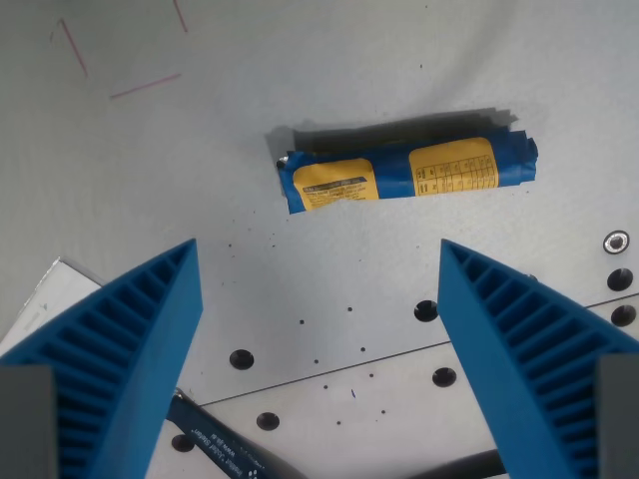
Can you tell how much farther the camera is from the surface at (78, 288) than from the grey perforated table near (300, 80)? ~5.6 centimetres
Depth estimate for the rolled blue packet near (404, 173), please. ~36.3 centimetres
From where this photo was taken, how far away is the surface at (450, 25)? ~35.3 centimetres
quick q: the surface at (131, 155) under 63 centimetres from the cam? yes
